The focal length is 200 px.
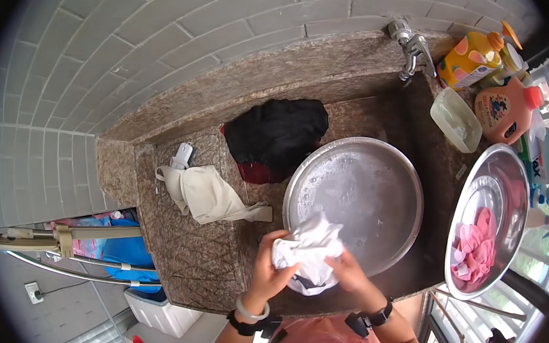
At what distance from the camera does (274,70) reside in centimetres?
34.9

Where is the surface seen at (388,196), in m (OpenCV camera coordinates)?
(0.325, 0.072, 0.502)

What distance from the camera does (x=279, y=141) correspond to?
52.8 cm

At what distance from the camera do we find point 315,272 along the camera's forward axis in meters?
0.314

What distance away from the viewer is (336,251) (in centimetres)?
34.5

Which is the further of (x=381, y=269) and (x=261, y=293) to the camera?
(x=381, y=269)

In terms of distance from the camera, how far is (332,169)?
1.781 feet

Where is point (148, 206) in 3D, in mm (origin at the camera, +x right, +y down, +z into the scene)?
(-417, 116, 562)

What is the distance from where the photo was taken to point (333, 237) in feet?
1.137

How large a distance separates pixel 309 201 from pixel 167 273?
0.530 metres

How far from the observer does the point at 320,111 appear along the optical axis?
544mm

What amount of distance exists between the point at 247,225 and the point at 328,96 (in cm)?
45.4

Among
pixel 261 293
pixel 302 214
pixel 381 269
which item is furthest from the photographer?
pixel 302 214

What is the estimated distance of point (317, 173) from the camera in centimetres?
55.5

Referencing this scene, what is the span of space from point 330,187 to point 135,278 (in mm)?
804

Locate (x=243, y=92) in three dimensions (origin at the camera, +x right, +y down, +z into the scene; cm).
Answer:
(-6.8, -17.6, 42.0)

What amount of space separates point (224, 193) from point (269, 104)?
0.269m

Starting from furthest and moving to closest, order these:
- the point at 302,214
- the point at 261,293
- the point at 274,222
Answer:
1. the point at 274,222
2. the point at 302,214
3. the point at 261,293

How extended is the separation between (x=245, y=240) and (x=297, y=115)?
0.385m

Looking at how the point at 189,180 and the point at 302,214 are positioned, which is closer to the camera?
the point at 189,180

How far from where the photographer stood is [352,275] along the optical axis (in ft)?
1.062

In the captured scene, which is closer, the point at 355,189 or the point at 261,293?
the point at 261,293

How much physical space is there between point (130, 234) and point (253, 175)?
1.625 feet
